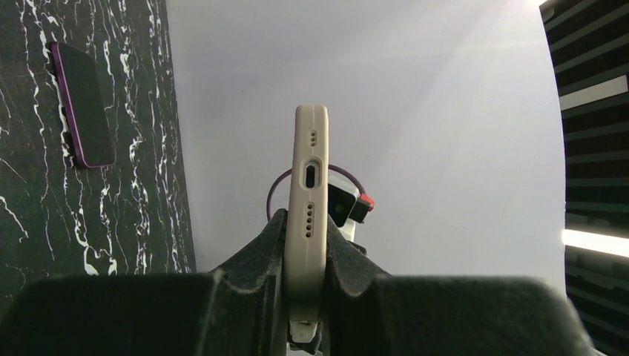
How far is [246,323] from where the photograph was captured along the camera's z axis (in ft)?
0.17

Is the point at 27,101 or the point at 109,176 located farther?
the point at 109,176

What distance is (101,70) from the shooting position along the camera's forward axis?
1.467 ft

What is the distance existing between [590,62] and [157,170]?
7.564 feet

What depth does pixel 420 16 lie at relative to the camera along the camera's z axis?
0.81 meters

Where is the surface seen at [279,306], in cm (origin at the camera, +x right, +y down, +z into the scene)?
(-0.8, 3.4, 8.6)

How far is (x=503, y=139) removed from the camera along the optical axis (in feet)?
2.63

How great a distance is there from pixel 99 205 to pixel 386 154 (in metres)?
0.62

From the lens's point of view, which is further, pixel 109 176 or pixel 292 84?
pixel 292 84

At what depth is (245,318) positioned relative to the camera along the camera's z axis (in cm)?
4.9

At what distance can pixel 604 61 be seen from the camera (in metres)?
1.70

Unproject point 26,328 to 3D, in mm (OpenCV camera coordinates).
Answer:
(-27, 14, 31)

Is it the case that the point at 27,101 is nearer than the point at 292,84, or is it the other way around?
the point at 27,101

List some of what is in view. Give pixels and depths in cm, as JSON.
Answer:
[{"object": "purple phone", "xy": [81, 104], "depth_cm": 38.2}, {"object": "case", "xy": [308, 186], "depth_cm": 10.6}]

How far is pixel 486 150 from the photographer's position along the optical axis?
80.2 cm

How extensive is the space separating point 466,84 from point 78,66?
80.5 centimetres

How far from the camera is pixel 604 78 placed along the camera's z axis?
170.3cm

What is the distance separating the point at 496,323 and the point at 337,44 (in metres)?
0.87
